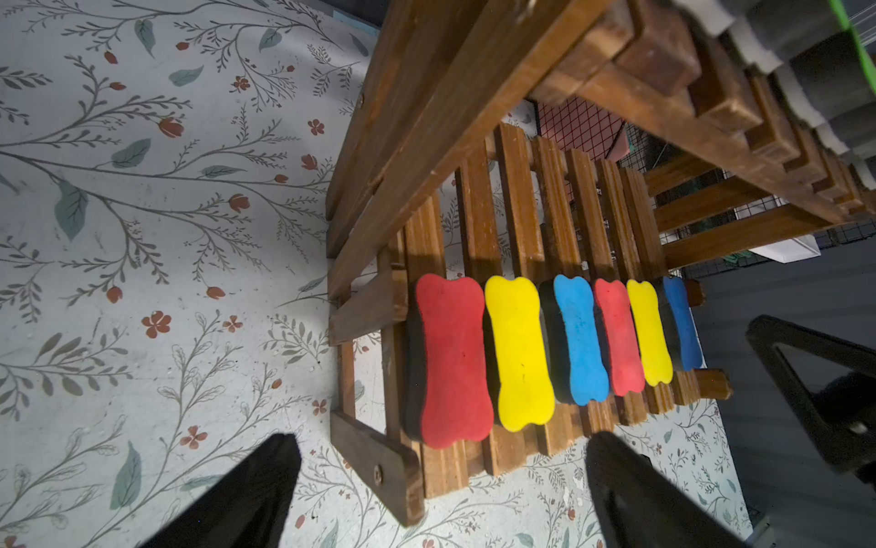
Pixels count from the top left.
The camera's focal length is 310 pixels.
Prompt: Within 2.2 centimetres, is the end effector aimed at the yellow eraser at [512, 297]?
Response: no

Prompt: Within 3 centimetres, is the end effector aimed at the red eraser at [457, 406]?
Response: yes

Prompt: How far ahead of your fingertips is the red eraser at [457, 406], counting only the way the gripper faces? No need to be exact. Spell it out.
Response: three centimetres

